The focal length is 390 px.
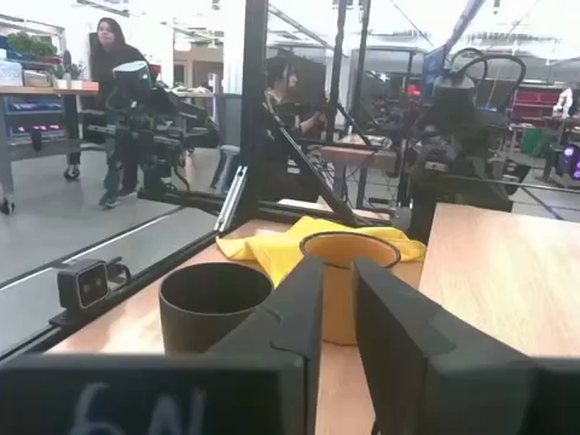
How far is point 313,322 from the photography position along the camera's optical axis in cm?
7.1

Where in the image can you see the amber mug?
[348, 261]

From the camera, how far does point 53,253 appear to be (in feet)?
9.264

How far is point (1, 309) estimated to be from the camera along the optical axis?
216.6cm

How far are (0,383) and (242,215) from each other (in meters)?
0.793

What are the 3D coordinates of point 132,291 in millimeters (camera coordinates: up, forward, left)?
(-96, 509, 204)

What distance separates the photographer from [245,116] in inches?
31.03

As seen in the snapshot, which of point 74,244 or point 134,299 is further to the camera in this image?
point 74,244

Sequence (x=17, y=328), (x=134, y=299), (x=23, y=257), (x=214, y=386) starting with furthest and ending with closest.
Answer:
(x=23, y=257)
(x=17, y=328)
(x=134, y=299)
(x=214, y=386)

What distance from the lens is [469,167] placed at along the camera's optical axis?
0.559 meters

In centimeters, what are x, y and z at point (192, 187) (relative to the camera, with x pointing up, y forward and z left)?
(7.3, 96.8, 23.9)

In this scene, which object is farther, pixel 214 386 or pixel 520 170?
pixel 520 170

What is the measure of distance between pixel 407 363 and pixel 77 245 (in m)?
3.321

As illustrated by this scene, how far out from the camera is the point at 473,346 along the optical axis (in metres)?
0.062

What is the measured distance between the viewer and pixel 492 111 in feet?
1.898

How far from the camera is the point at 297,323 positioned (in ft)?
0.229

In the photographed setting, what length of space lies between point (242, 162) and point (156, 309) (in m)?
0.419

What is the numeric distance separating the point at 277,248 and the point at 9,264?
9.122ft

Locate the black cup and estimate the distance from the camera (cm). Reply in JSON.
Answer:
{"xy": [214, 301], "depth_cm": 29.7}
